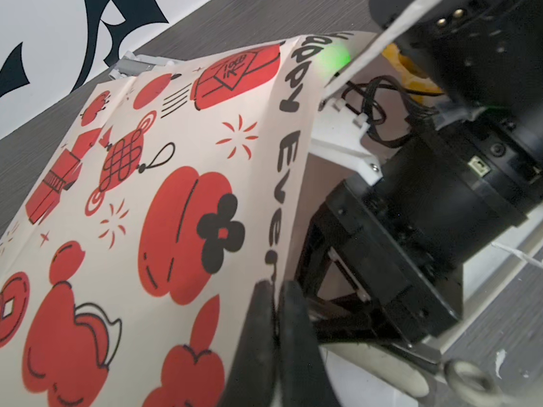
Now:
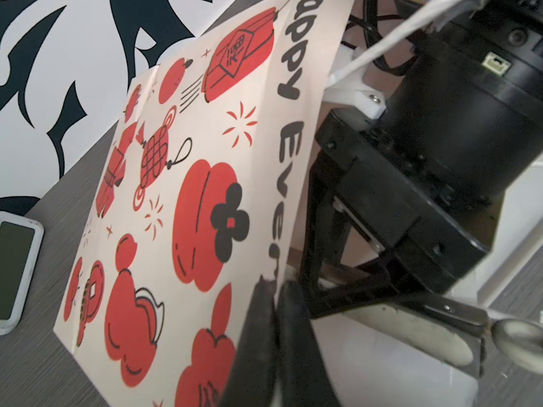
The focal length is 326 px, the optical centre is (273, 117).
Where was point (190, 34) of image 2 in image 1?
[164, 19]
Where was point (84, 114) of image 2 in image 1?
[26, 82]
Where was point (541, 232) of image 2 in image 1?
[503, 274]
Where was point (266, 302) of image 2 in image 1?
on the gripper
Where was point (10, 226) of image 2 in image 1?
out of view
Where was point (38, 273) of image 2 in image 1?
out of view
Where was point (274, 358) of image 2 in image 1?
on the gripper
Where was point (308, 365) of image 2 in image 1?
on the gripper
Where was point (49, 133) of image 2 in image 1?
out of view
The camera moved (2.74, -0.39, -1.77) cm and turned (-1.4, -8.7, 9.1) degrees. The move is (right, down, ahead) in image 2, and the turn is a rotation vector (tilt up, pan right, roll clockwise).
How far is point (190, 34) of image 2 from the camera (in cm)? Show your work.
Match in image 1: (164, 19)
Lens distortion: small, but non-square pixels can throw off triangulation
Estimated depth ≈ 58.2 cm
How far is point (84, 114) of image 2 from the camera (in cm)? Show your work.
Match in image 1: (26, 82)
Lens distortion: small
With the camera's turn undone = (26, 82) rotated by (1.4, 8.7, -9.1) degrees = (93, 110)
Parallax in x = 93 − 84 = 9 px, too small to triangulate
Estimated depth ≈ 54.8 cm
